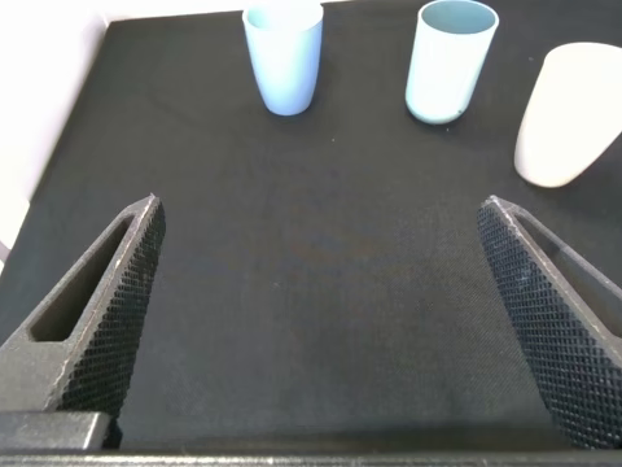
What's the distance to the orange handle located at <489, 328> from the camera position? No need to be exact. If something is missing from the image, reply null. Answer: null
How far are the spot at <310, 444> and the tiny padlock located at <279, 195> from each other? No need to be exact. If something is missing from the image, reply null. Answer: null
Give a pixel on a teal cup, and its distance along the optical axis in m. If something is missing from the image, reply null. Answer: <451, 59>, 0.39 meters
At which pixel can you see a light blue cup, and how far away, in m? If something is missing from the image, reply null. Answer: <284, 57>, 0.41 meters
